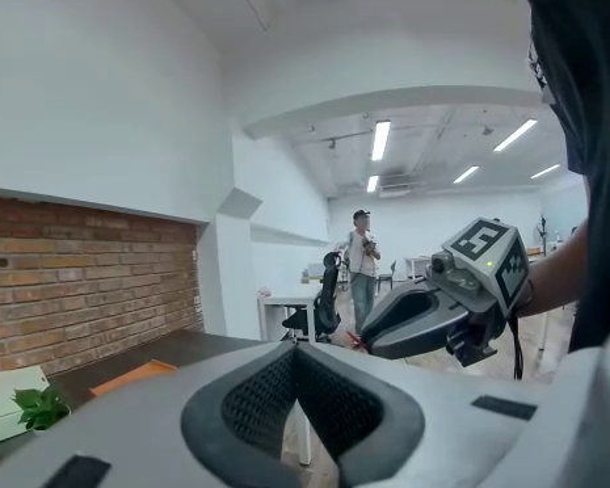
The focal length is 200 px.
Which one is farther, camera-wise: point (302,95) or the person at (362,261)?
The person at (362,261)

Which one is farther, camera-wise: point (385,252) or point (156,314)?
Point (385,252)

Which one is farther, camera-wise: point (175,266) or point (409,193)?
Point (409,193)

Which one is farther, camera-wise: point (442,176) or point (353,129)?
Point (442,176)

